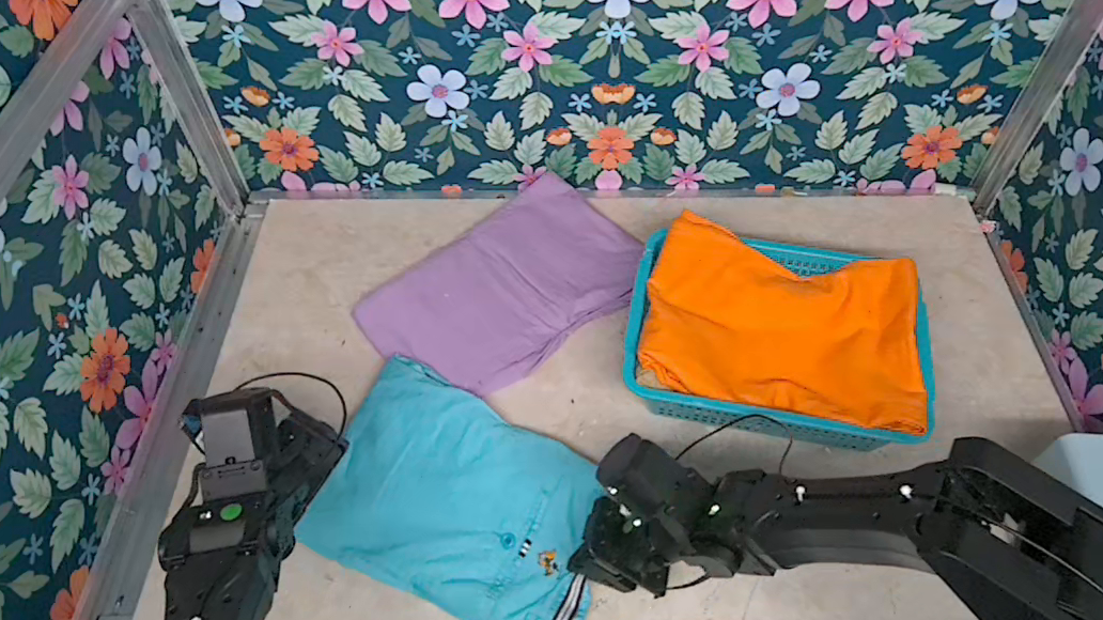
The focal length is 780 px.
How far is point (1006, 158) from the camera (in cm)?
118.3
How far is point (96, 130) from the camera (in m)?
0.933
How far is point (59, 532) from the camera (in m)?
0.867
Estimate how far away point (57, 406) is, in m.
0.860
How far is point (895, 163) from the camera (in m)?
1.227
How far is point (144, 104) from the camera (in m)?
1.038
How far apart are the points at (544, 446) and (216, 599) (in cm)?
46.2
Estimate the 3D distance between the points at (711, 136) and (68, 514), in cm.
96.3
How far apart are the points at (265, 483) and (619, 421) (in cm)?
46.4
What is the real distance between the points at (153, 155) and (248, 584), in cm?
72.2
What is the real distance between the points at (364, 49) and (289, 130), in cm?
19.6
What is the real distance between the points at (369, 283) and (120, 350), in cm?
32.1
